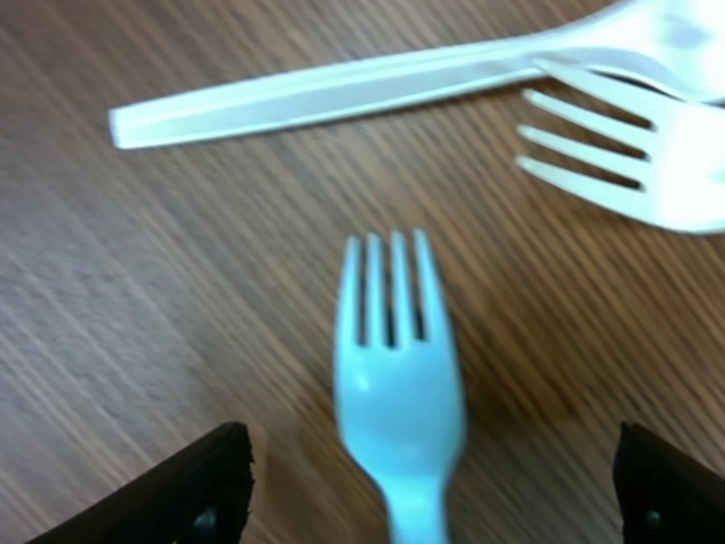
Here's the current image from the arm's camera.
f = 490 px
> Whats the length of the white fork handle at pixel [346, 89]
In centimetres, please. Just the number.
9.3
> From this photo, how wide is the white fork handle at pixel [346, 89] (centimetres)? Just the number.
1.1
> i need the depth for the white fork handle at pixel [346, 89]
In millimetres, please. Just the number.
108
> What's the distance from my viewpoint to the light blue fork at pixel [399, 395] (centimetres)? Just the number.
10.3
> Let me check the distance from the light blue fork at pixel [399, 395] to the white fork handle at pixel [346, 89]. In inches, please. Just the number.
2.6
